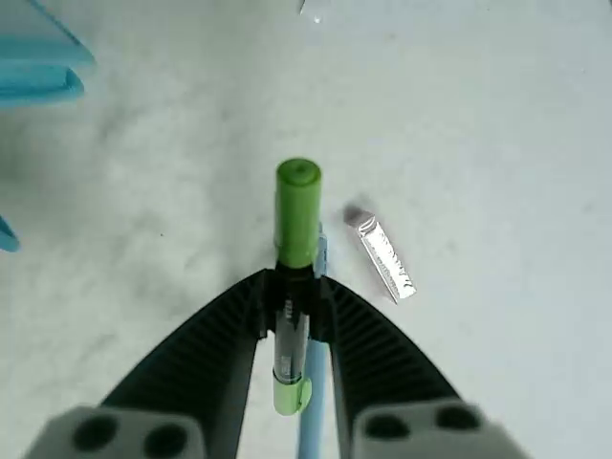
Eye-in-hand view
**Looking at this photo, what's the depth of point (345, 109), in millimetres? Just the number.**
257

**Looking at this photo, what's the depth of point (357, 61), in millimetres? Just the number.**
254

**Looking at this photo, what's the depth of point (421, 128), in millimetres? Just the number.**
273

